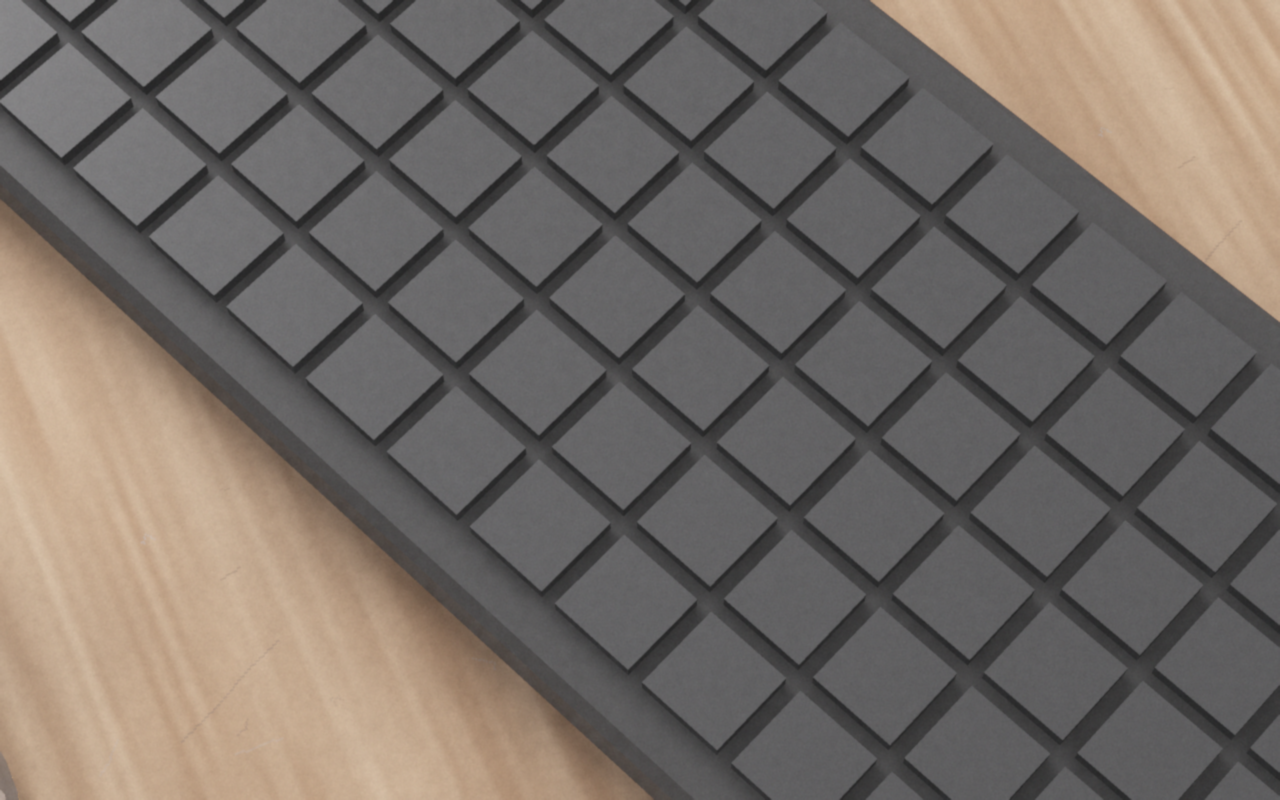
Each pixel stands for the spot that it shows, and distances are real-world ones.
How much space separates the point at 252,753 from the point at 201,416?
0.06 metres

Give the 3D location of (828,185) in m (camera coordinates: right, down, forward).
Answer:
(0.032, -0.036, 0.456)

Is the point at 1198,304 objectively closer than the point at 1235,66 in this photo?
Yes

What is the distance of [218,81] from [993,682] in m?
0.17

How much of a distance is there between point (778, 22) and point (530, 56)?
44 millimetres

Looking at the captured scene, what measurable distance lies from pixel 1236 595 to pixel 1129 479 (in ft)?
0.08

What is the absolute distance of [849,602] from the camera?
427 mm

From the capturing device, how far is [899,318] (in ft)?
1.47

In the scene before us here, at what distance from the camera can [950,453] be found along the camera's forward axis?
43.7 cm

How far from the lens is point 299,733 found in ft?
1.43

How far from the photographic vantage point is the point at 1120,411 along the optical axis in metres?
0.44

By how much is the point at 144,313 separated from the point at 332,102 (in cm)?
4.9

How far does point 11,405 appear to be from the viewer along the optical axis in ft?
1.50

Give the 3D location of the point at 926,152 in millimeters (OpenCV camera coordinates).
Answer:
(49, -42, 459)

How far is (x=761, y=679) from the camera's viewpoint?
0.42 metres

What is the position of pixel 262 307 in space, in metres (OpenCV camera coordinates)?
(-0.063, -0.015, 0.447)

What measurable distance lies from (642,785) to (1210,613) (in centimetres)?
9.4

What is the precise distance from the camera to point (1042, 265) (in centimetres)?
45.3

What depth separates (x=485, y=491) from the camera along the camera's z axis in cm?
43.6

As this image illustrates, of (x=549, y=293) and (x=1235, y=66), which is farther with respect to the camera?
(x=1235, y=66)
